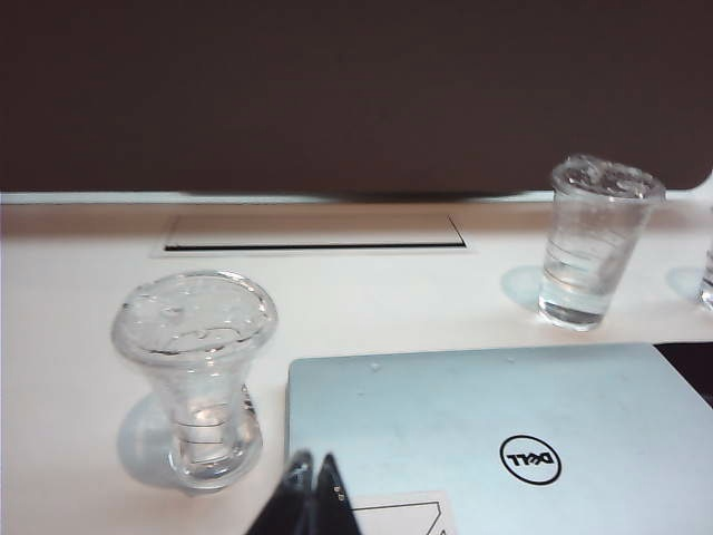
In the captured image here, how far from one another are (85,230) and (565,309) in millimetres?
588

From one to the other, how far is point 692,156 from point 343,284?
59.4 centimetres

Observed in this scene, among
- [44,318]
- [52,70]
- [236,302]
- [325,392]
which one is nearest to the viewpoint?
[236,302]

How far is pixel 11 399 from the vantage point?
0.401 m

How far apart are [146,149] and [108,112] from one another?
0.207 feet

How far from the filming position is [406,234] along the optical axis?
2.255ft

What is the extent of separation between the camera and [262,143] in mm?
701

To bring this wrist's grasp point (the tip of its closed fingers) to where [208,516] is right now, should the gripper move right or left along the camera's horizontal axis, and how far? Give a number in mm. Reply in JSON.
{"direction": "left", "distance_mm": 91}

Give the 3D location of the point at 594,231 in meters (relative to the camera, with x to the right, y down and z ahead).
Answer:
(0.207, -0.034, 0.460)

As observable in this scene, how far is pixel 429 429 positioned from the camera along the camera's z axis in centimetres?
37.3

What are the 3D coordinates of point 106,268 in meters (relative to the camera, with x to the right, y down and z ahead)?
(-0.295, -0.001, 0.578)

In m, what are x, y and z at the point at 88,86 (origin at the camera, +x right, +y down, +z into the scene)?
(-0.348, -0.229, 0.638)

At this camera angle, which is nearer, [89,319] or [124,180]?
[89,319]

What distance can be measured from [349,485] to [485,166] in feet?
1.796

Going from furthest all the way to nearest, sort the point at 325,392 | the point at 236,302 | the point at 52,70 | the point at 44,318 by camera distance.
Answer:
1. the point at 52,70
2. the point at 44,318
3. the point at 325,392
4. the point at 236,302

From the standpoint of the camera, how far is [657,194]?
44.9cm

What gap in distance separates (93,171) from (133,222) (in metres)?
0.099

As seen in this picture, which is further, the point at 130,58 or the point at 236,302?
the point at 130,58

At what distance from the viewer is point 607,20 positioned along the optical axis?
65.3 cm

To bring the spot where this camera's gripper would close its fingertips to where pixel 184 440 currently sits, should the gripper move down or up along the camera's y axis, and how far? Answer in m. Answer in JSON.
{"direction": "down", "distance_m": 0.068}

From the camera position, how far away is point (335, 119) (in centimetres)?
69.2

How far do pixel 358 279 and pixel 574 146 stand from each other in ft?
1.329

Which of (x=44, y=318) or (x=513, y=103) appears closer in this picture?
(x=44, y=318)

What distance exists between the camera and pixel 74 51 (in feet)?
2.013

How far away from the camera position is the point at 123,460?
0.357m

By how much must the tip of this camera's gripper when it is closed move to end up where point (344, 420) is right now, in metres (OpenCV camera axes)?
(-0.007, 0.075, 0.283)

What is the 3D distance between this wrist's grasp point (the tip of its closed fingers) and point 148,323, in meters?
0.222
